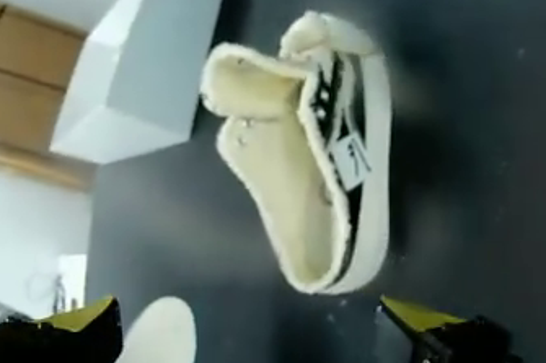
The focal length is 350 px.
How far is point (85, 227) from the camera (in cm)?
150.3
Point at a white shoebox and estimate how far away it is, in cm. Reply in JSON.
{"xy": [131, 98], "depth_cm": 44.4}
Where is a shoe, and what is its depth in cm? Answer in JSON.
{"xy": [326, 62], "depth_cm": 24.5}
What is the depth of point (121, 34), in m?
0.667
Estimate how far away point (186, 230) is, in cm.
45.5
